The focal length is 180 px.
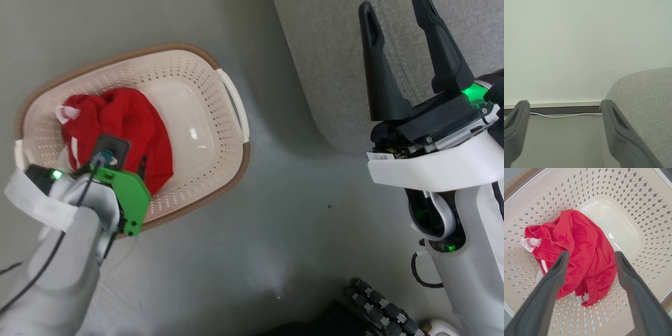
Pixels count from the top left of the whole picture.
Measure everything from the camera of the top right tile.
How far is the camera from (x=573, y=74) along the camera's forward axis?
2.395ft

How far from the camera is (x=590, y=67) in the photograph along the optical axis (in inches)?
28.30

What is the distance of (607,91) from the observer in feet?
2.543

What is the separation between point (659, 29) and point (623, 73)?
190 millimetres

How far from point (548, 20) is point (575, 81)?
25.7cm

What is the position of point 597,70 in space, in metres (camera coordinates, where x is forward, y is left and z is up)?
(0.725, -0.037, 0.052)

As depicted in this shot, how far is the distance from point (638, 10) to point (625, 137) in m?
0.613

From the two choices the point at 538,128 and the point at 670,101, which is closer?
the point at 670,101

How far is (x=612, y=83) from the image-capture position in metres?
0.757

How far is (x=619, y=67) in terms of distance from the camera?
0.721 meters

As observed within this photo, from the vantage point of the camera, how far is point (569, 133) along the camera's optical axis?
28.41 inches

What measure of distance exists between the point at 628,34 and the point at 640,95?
354 mm

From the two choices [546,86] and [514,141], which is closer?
[514,141]

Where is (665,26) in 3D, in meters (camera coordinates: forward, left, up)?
(0.649, -0.253, 0.189)

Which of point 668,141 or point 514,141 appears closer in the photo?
point 514,141

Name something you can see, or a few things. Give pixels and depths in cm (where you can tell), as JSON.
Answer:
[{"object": "seat", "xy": [666, 113], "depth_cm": 30.6}, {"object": "cable", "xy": [557, 117]}]

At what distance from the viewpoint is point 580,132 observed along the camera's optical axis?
724mm

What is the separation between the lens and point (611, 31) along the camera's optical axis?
0.652 meters
